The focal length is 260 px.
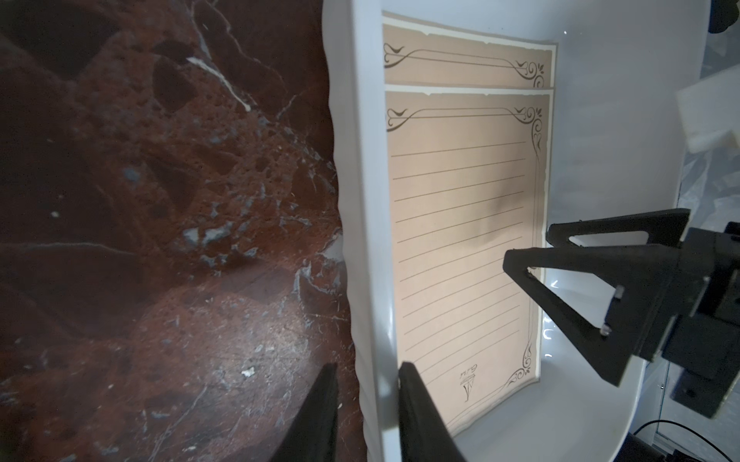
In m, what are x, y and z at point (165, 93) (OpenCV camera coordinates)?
(-0.081, -0.051, 0.103)

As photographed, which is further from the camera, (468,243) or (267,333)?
(468,243)

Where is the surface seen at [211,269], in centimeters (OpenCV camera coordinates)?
(-7.3, 1.7, 12.0)

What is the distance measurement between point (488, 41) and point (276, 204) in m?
0.163

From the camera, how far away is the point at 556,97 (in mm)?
206

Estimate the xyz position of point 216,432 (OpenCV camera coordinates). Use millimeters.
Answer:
(-78, 98, 133)

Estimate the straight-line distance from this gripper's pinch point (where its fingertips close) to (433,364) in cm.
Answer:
11.5

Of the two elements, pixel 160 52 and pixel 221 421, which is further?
pixel 221 421

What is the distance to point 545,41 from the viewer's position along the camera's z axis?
188 mm

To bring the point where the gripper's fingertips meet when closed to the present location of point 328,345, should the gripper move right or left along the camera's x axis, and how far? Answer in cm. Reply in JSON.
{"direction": "left", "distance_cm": 2.4}

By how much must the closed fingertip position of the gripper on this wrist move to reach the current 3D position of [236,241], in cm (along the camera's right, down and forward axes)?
(-6.3, -4.5, 2.8)

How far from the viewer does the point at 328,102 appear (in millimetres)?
132

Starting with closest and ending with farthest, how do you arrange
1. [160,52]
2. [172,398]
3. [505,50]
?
[160,52] < [172,398] < [505,50]

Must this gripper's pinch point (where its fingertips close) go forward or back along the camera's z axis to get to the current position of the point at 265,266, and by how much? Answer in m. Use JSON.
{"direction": "forward", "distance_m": 0.036}

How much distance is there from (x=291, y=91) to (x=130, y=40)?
0.059 m

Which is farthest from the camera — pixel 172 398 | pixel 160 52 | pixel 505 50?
pixel 505 50

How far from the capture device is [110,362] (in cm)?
10.9

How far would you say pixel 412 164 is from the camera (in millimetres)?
154

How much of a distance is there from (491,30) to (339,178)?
134 millimetres

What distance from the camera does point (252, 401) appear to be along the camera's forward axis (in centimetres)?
14.0

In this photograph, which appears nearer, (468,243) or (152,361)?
(152,361)

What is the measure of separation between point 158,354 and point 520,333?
10.47 inches

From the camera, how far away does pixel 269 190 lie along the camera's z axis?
12.6 centimetres

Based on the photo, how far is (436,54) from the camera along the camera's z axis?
0.489ft

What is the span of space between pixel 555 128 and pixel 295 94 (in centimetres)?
20.8

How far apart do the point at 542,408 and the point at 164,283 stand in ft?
1.023

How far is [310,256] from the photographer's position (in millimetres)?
141
